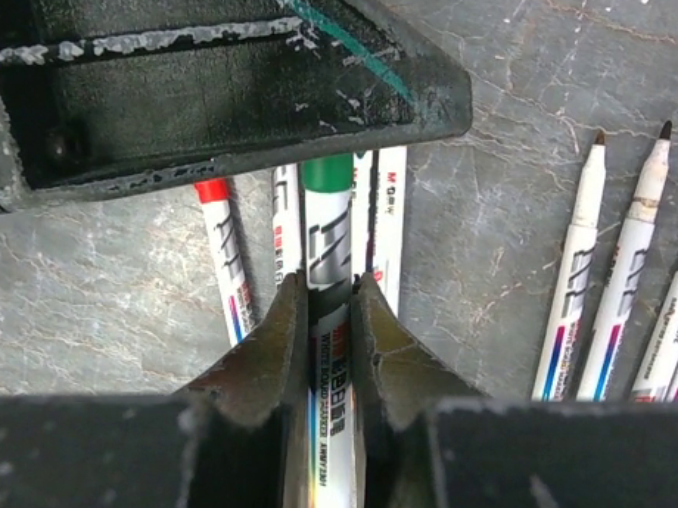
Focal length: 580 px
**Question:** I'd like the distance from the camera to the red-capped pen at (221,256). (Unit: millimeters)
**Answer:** Maybe 216 millimeters.

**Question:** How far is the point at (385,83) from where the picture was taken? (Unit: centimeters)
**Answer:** It's 10.2 centimeters away.

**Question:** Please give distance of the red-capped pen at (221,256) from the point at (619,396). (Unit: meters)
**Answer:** Best guess: 0.156 meters.

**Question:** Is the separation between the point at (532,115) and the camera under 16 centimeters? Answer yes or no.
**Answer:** No

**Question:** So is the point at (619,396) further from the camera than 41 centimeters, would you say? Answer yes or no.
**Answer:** No

